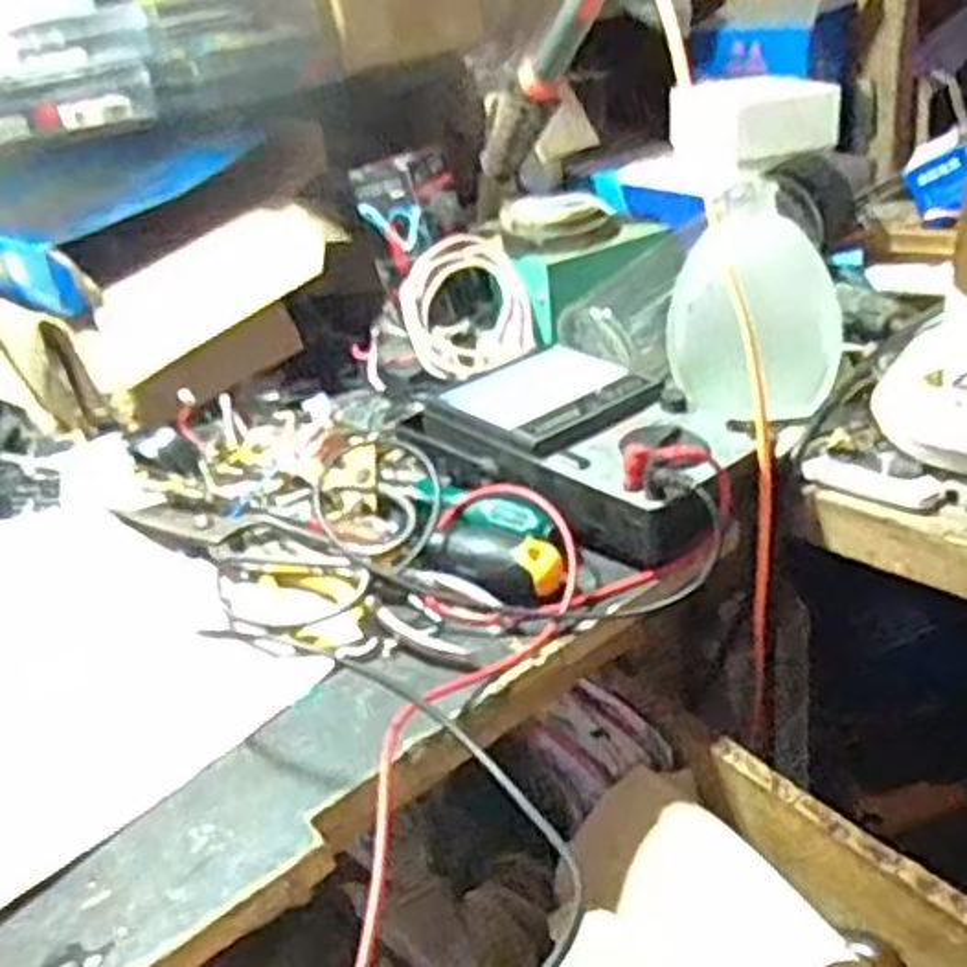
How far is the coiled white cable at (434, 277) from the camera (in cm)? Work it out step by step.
Opposite edges: (438, 241), (489, 371)
Physical size ≈ 9.6 cm
Size in the image = sqrt((489 - 438)^2 + (371 - 241)^2) = 140 px
Focal length ≈ 1040 px
Depth = focal length * physical size / size in the image = 1040 * 9.6 / 140 = 71.3 cm
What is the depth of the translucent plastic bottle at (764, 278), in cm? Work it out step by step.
Opposite edges: (750, 184), (750, 421)
Physical size ≈ 13.3 cm
Size in the image = 421 - 184 = 237 px
Depth = focal length * physical size / size in the image = 1040 * 13.3 / 237 = 58.4 cm
